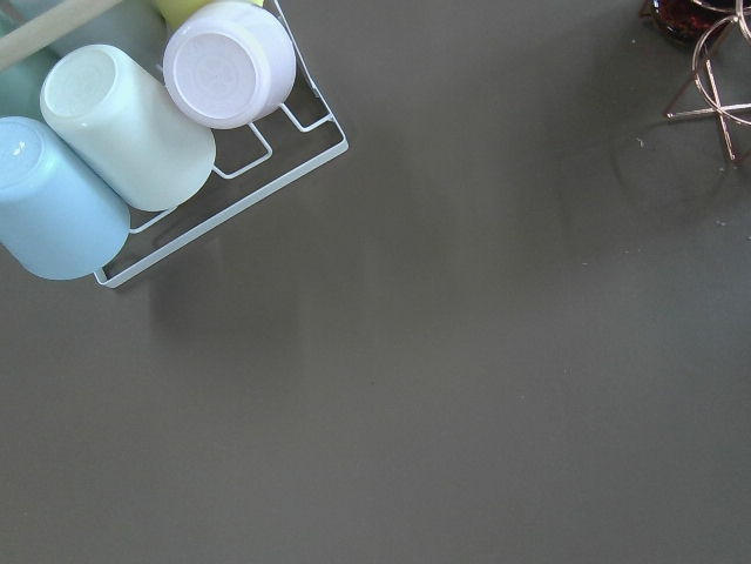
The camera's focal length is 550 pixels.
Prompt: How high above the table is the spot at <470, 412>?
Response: around 0 centimeters

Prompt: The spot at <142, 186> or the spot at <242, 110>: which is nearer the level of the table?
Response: the spot at <142, 186>

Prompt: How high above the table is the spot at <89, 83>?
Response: around 16 centimeters

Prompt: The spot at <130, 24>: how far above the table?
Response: around 10 centimeters

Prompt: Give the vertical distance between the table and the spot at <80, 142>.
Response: around 15 centimeters

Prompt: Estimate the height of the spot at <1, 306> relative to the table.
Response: around 0 centimeters

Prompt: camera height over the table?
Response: around 41 centimeters

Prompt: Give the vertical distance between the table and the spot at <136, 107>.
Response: around 15 centimeters

